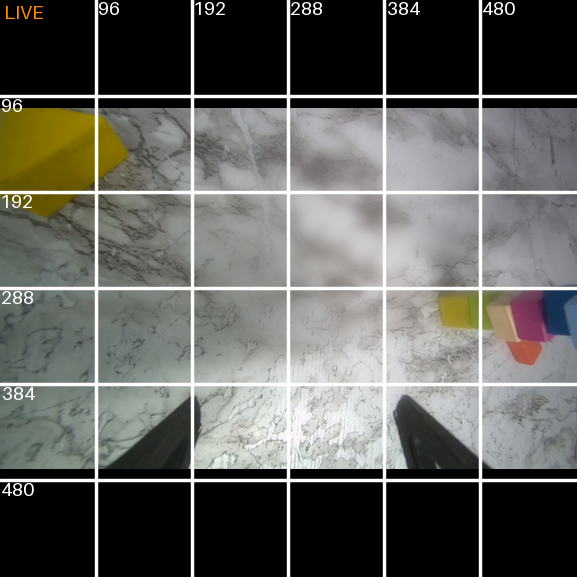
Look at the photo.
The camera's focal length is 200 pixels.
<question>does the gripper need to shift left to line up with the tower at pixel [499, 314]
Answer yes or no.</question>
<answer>no</answer>
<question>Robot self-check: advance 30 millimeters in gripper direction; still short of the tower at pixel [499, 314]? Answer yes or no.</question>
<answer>yes</answer>
